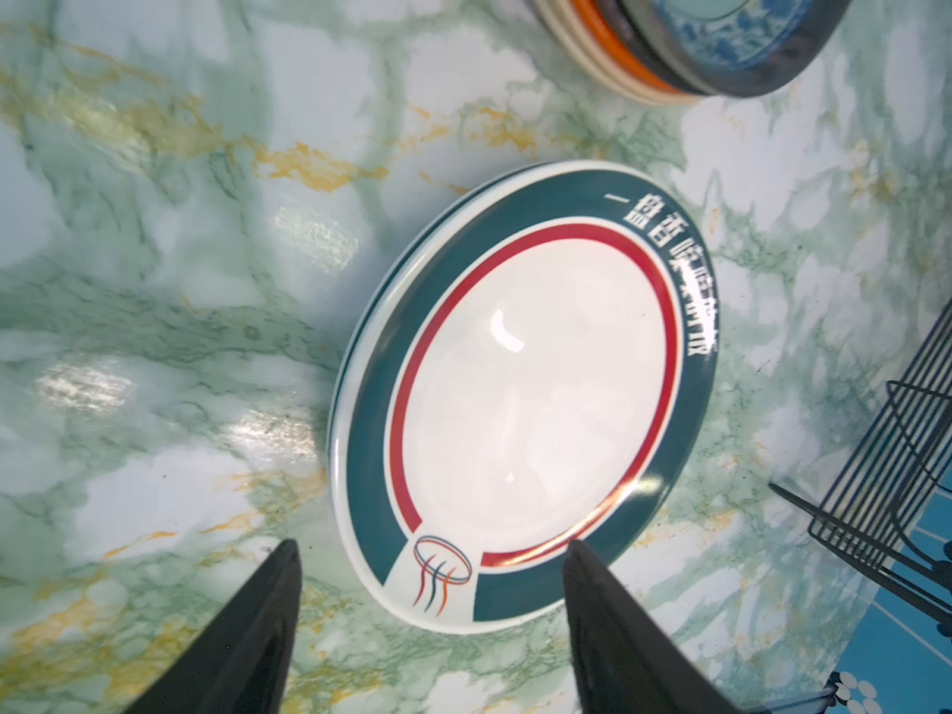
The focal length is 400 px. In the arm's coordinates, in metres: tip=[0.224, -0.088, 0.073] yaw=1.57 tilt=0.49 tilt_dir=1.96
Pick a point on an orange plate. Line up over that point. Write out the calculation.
Orange plate: at (597, 25)
Where the gripper would land: (367, 463)
Gap right in the image ≈ 0.064 m
Gap up in the image ≈ 0.120 m
Image right, in the arm's axes = (cos(yaw), sin(yaw)) = (cos(1.57), sin(1.57)) = (0.001, 1.000)
Image up, in the arm's axes = (-sin(yaw), cos(yaw)) = (-1.000, 0.001)
Move = gap right · image right + gap up · image up = 0.064 · (0.001, 1.000) + 0.120 · (-1.000, 0.001) = (-0.120, 0.064) m
Goal = tip + move = (0.224, -0.088) + (-0.120, 0.064) = (0.104, -0.024) m
Length of the move = √((-0.120)² + 0.064²) = 0.136 m
Lined up to begin with (within 0.02 m)? 0.136 ≥ 0.02, so no
